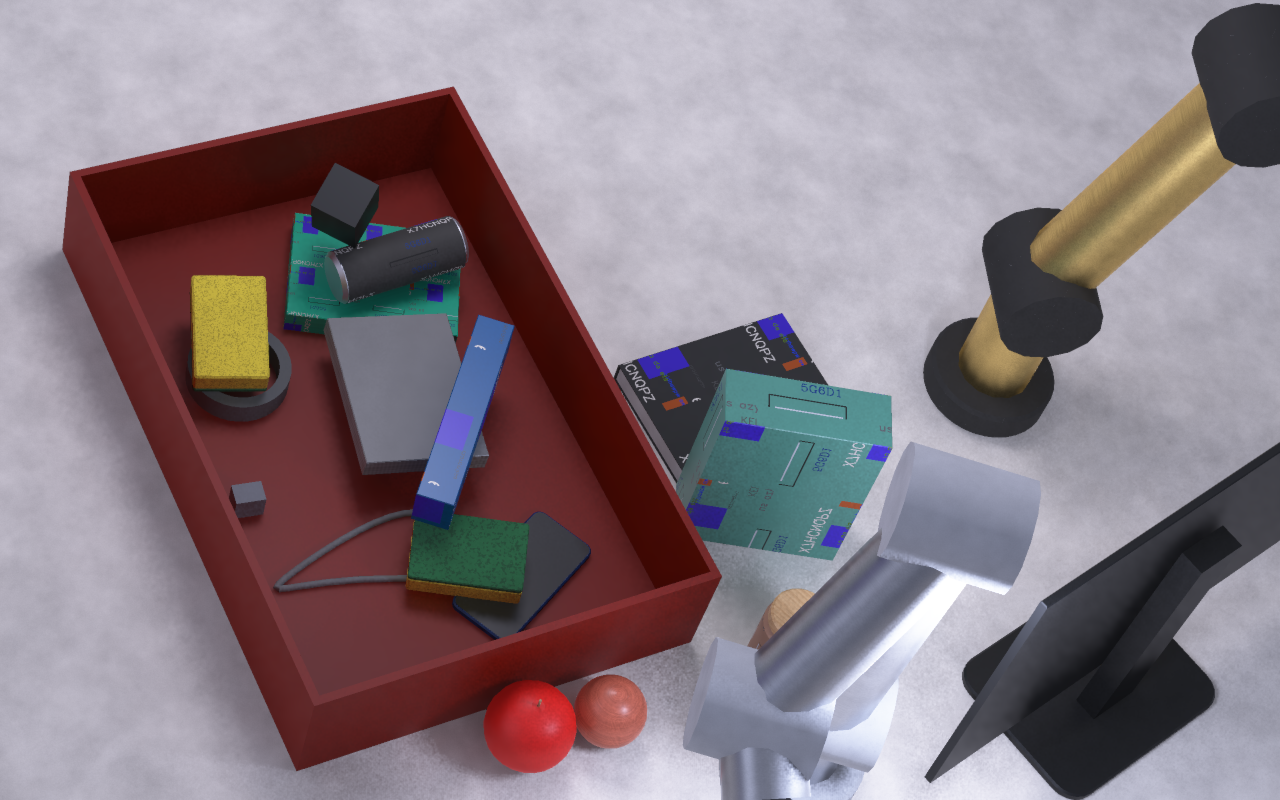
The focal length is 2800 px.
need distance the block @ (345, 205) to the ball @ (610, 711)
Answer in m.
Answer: 0.55
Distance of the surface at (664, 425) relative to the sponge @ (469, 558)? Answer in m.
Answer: 0.27
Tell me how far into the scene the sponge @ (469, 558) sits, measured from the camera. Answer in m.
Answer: 2.57
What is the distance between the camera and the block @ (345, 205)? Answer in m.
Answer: 2.64
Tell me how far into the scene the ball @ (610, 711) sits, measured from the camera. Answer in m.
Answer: 2.49
